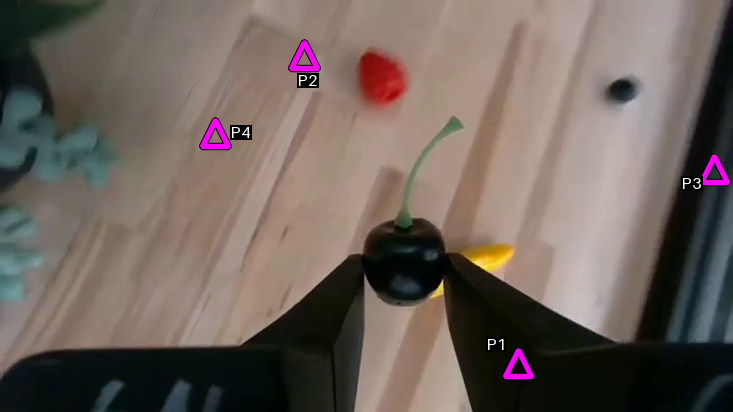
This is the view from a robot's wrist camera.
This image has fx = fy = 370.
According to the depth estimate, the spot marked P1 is 61 mm from the camera.
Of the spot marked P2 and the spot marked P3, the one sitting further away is the spot marked P3.
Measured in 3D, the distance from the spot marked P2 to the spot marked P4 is 58 mm.
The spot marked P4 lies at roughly 176 mm from the camera.
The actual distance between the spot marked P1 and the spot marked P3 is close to 263 mm.
